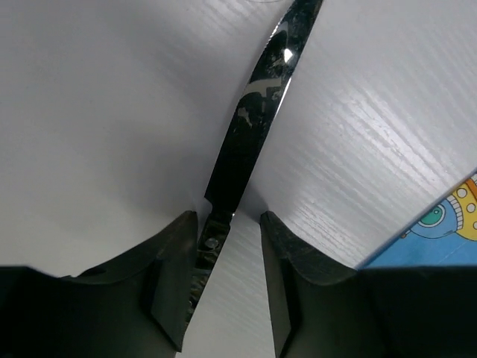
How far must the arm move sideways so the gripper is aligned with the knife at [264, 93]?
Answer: 1.6 centimeters right.
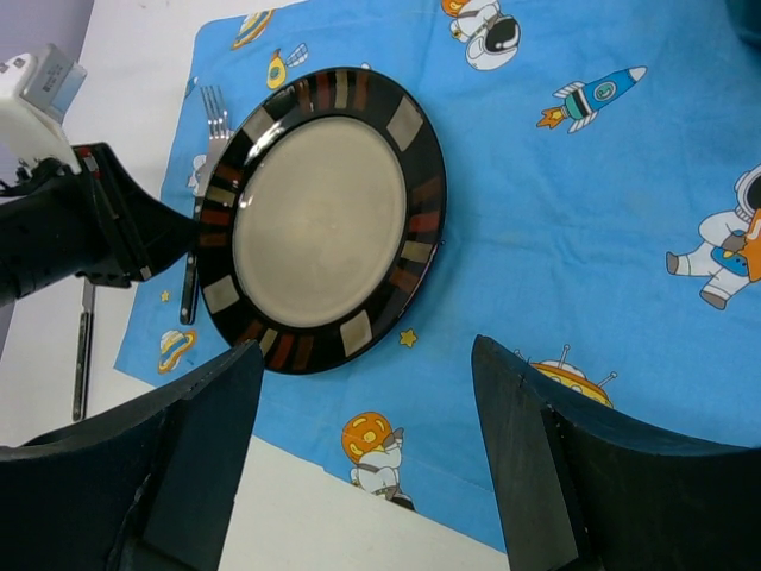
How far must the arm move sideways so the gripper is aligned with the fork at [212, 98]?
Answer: 15.9 centimeters left.
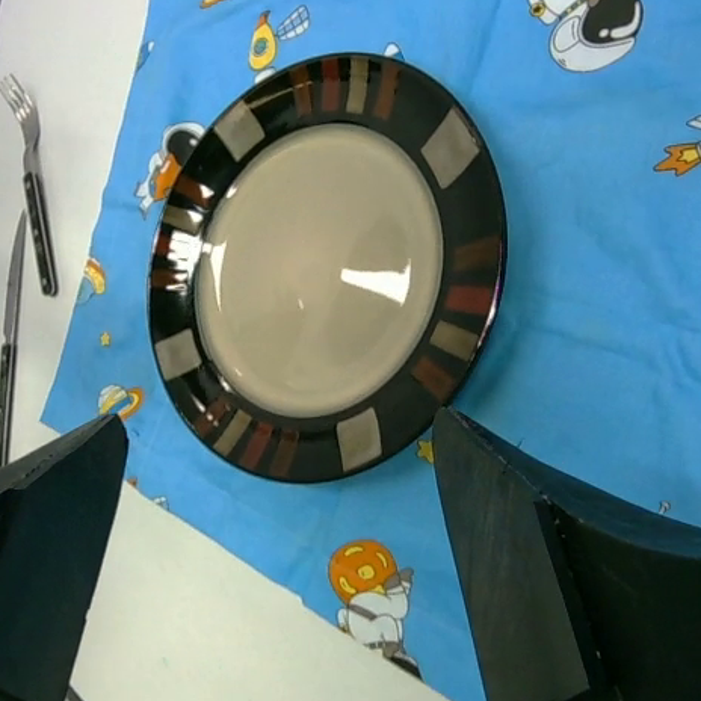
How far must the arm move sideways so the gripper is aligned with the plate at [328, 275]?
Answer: 2.2 centimeters right.
